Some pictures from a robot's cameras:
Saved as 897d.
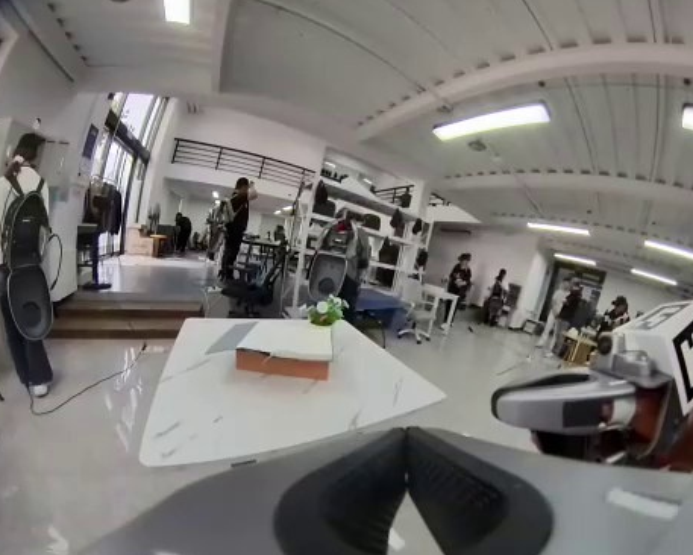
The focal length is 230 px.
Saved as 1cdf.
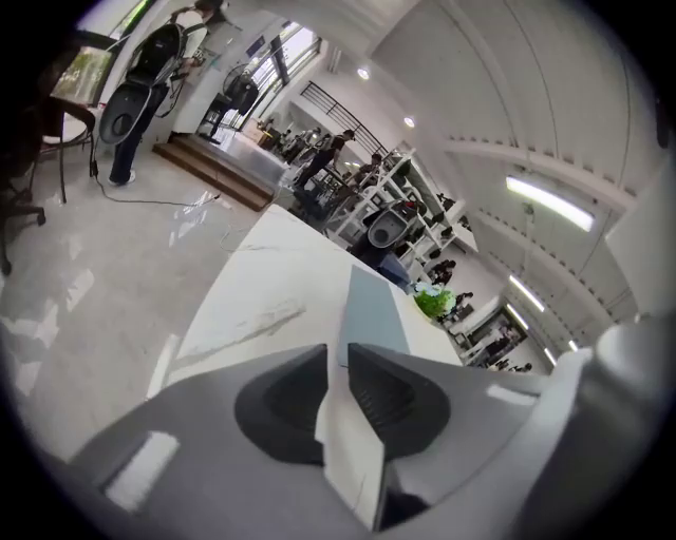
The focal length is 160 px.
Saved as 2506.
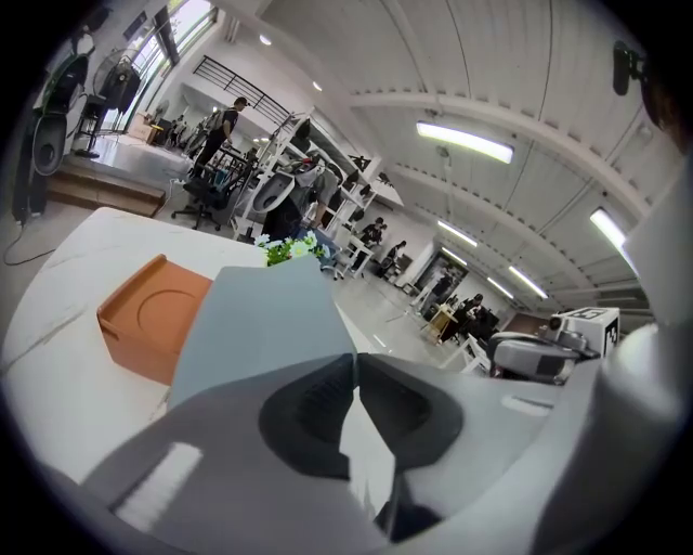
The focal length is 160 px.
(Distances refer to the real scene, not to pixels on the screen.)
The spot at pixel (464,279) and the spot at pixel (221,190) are 703 cm apart.
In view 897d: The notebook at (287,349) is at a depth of 52 cm.
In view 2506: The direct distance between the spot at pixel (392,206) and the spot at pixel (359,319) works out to 439 cm.
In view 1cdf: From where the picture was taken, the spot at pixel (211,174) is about 151 cm away.
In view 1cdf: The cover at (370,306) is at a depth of 21 cm.
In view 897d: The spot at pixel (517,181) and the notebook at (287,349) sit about 388 cm from each other.
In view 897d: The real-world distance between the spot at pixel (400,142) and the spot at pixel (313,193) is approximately 172 cm.
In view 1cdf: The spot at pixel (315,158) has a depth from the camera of 269 cm.
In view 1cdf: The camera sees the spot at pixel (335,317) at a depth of 27 cm.
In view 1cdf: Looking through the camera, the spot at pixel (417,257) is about 341 cm away.
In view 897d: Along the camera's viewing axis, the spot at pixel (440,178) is 409 cm out.
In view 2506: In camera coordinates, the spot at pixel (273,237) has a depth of 159 cm.
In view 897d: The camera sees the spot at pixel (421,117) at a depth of 249 cm.
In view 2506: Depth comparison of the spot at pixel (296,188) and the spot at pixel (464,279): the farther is the spot at pixel (464,279).
